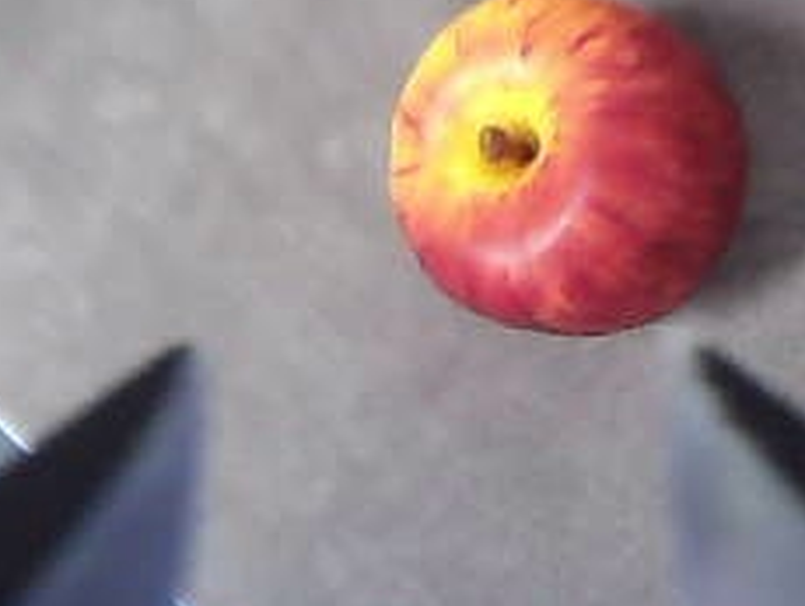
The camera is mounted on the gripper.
<question>Where would the apple land, top or bottom, once the image is given a quarter-turn clockwise?</question>
<answer>Bottom</answer>
<question>If we cropped this photo down to only its left half, would the apple still be in it?</question>
<answer>No</answer>
